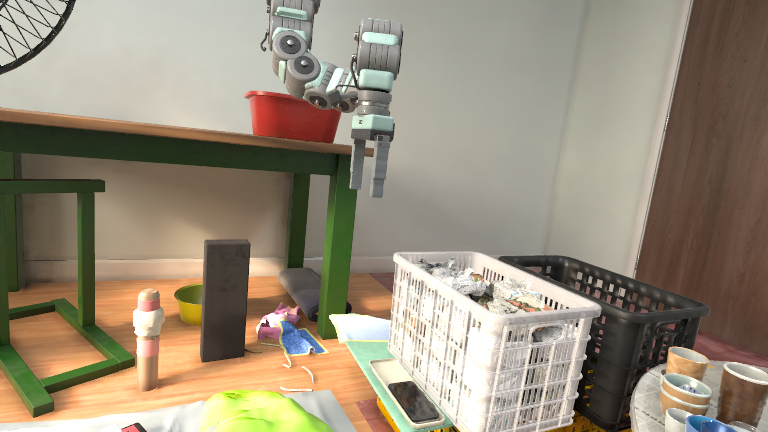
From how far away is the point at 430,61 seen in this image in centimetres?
246.0

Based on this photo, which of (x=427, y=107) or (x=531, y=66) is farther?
(x=531, y=66)

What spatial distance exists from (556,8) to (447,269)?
7.914 ft

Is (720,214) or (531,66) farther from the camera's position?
(531,66)

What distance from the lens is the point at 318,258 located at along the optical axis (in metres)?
2.397

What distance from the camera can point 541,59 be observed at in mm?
2784

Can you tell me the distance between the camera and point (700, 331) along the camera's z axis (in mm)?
2168

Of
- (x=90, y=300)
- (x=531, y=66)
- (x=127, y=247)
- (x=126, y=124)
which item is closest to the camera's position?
(x=126, y=124)

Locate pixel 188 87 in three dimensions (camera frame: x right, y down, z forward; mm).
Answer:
(-913, -600, 1979)

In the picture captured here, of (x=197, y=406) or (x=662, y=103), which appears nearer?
(x=197, y=406)

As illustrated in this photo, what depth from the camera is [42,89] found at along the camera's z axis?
5.780 ft

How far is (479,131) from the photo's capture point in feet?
8.832

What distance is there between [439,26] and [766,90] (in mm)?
1605

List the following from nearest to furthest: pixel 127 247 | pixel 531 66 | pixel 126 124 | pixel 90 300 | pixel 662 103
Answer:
pixel 126 124 → pixel 90 300 → pixel 127 247 → pixel 662 103 → pixel 531 66

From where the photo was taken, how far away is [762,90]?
6.433ft

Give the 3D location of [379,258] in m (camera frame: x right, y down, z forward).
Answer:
(-0.027, 0.256, 2.556)

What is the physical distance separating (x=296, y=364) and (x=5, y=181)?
3.360 ft

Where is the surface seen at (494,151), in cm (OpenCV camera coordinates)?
(72.2, -42.2, 277.0)

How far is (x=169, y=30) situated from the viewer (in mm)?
1905

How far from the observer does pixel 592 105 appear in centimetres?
278.3

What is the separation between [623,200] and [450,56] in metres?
1.358

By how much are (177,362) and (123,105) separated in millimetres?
1203

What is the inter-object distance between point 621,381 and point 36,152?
1.598 meters
